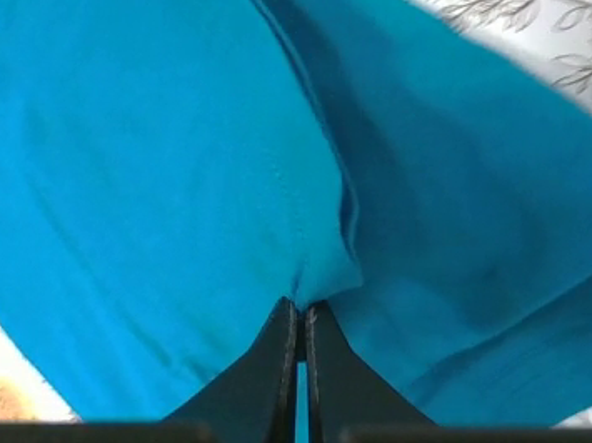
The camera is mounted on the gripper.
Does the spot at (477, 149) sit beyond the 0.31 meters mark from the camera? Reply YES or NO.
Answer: NO
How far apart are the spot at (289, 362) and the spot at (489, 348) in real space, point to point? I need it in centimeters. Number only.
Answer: 9.1
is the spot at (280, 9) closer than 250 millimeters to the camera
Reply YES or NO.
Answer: YES
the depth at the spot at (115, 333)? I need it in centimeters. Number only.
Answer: 25.5
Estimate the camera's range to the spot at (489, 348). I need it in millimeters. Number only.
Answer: 176
